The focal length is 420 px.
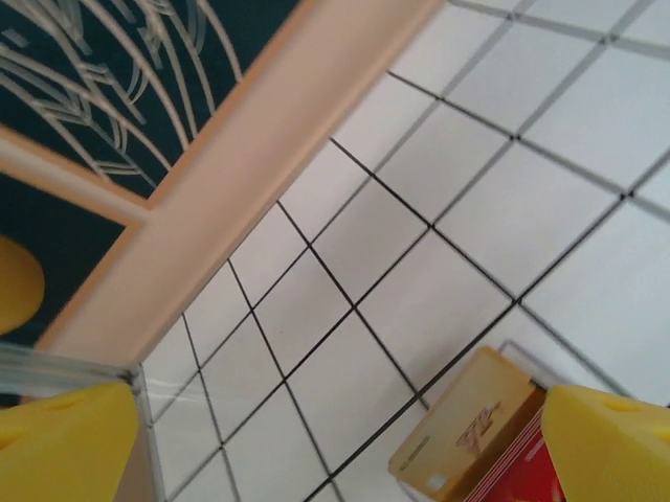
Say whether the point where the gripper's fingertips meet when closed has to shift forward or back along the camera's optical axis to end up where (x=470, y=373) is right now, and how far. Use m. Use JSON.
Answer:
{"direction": "forward", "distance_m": 0.125}

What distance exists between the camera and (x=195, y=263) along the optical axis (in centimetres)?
55.2

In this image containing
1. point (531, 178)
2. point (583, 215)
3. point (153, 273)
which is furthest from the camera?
point (153, 273)

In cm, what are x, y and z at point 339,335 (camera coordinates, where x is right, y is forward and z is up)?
(0.6, 37.5, -7.4)

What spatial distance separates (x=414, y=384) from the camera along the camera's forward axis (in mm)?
314

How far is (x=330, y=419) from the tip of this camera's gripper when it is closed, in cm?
27.5

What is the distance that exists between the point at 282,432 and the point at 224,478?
83 millimetres

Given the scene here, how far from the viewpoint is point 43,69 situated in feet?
1.214

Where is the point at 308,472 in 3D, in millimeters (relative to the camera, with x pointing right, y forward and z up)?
(-20, 341, -181)

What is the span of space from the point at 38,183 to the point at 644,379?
0.534 m

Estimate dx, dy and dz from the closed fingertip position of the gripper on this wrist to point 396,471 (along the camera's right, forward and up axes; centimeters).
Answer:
(3.3, 13.1, -8.5)

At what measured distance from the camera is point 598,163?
291 mm

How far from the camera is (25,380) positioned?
20.10 inches

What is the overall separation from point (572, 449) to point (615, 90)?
315mm

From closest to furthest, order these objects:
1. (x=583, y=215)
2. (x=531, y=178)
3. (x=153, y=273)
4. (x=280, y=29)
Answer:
(x=583, y=215)
(x=531, y=178)
(x=280, y=29)
(x=153, y=273)

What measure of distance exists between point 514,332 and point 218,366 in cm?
31.9

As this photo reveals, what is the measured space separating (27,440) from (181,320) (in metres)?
0.505

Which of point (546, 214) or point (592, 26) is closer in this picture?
point (546, 214)

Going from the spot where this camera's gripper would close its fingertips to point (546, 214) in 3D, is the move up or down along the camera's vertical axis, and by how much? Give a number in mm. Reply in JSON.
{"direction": "up", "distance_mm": 62}

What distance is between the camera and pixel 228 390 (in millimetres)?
438

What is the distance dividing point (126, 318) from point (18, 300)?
0.123 metres

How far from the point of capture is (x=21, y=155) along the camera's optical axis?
0.401m

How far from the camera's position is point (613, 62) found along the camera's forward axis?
12.27 inches

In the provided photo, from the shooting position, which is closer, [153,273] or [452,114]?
[452,114]

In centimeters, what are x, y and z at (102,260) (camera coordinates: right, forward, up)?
(-28.1, 50.1, -0.9)

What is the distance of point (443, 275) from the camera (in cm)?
33.3

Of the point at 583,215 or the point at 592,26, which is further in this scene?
the point at 592,26
